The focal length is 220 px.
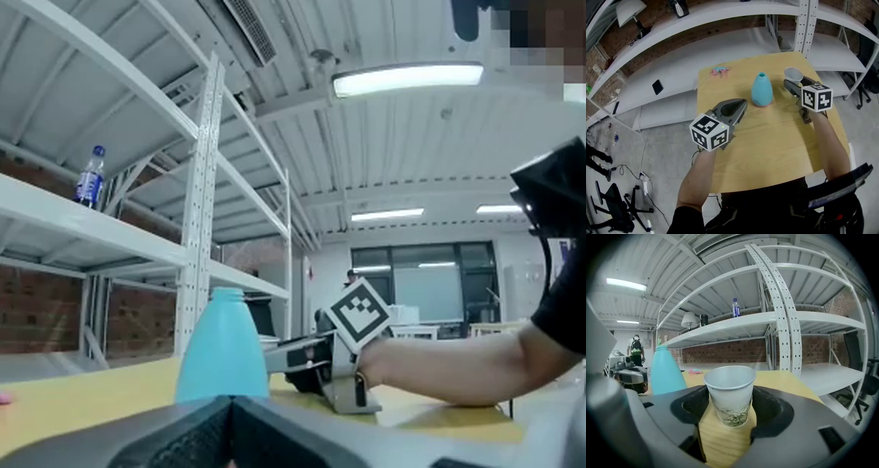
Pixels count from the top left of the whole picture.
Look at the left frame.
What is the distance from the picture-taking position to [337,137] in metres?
2.655

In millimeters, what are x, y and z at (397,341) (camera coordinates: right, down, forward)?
(140, 130, 268)

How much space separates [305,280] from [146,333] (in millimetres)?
1605

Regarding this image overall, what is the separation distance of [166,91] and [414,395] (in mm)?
1310

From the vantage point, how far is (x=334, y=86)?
5.360ft

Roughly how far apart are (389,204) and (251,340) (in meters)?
4.354

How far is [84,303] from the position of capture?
61.3cm

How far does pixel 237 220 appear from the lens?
4.268 ft

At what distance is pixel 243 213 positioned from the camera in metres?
1.243

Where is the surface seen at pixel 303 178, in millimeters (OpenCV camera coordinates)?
(160, -804, 3363)

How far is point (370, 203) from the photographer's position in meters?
4.021

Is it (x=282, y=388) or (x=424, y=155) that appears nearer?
(x=282, y=388)

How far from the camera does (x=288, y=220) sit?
5.341 feet

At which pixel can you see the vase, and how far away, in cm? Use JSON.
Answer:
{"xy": [222, 344], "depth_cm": 13.6}

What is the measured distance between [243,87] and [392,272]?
4.514 meters

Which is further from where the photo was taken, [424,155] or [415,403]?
[424,155]

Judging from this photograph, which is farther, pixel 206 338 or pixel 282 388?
pixel 282 388

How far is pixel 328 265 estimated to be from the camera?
5.060m
